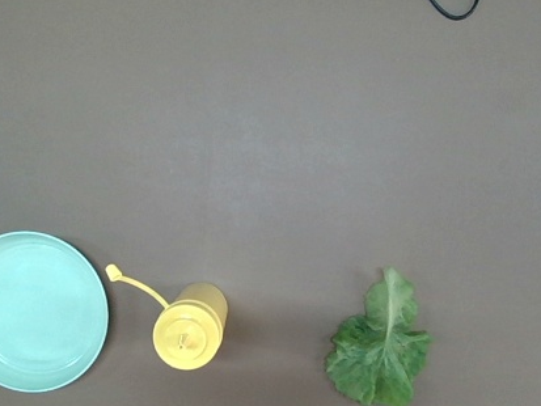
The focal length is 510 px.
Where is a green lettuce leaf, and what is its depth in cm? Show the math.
Location: (380, 356)
Endpoints: (348, 396), (417, 310)
Apparent span = sqrt((417 - 348)^2 + (396 - 310)^2) = 110 px
Physical span ≈ 13.3 cm
Distance = focal length * physical span / apparent span = 510 * 13.3 / 110 = 61.7 cm
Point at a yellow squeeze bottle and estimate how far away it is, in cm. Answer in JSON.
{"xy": [187, 328], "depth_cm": 45.3}
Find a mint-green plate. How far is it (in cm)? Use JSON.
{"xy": [28, 312], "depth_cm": 63.2}
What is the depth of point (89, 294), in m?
0.62
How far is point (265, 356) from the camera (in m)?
0.63
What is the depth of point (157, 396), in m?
0.64
